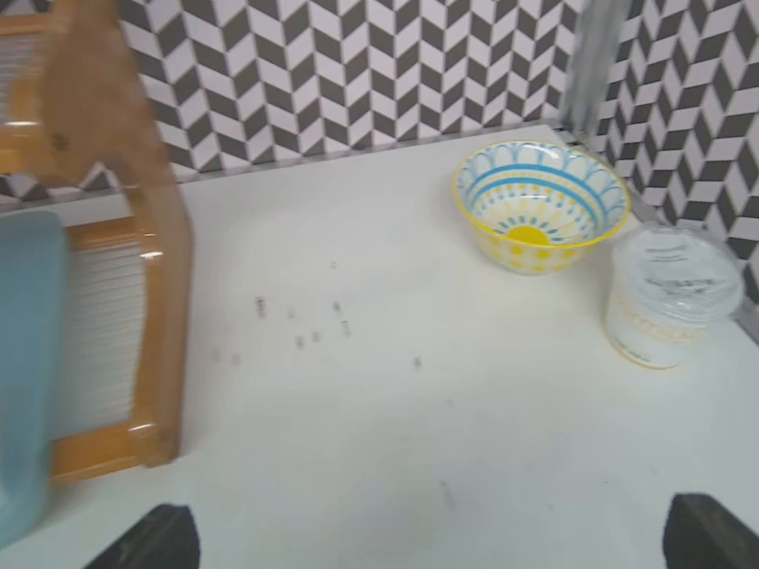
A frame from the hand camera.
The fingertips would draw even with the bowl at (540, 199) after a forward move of 12.3 in.
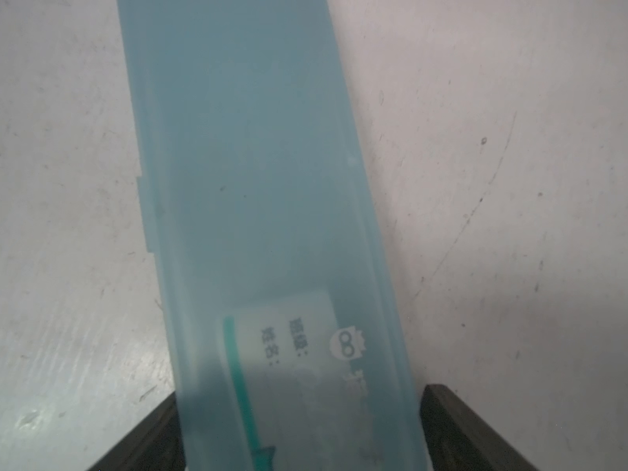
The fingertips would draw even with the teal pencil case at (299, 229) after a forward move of 1.1 in.
